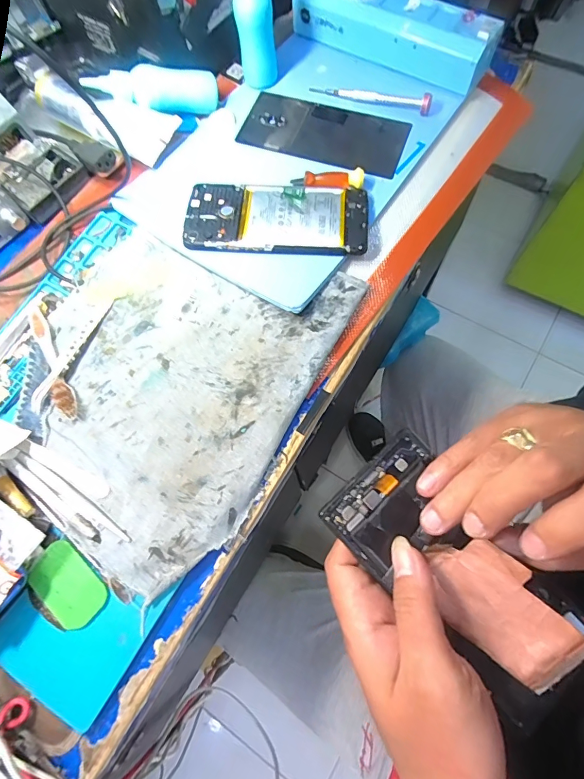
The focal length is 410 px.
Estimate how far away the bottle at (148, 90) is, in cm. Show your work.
Edge pixels: (79, 80), (218, 95)
Actual span across the view: about 13.5 cm
Apparent span = sqrt((218 - 79)^2 + (95 - 80)^2) = 140 px
Distance from the camera = focal length * actual span / apparent span = 410 * 13.5 / 140 = 39.5 cm
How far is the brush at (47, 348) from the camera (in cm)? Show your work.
Edge pixels: (30, 311), (71, 419)
Actual span across the view: about 9.3 cm
Apparent span = sqrt((71 - 30)^2 + (419 - 311)^2) = 116 px
Distance from the camera = focal length * actual span / apparent span = 410 * 9.3 / 116 = 32.9 cm
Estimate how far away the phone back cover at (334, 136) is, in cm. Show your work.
Edge pixels: (246, 116), (402, 153)
Actual span across the view: about 15.8 cm
Apparent span = sqrt((402 - 246)^2 + (153 - 116)^2) = 160 px
Distance from the camera = focal length * actual span / apparent span = 410 * 15.8 / 160 = 40.5 cm
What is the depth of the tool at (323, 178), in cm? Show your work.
Edge pixels: (291, 180), (364, 178)
Actual span across the view: about 6.7 cm
Apparent span = sqrt((364 - 291)^2 + (180 - 178)^2) = 73 px
Distance from the camera = focal length * actual span / apparent span = 410 * 6.7 / 73 = 37.6 cm
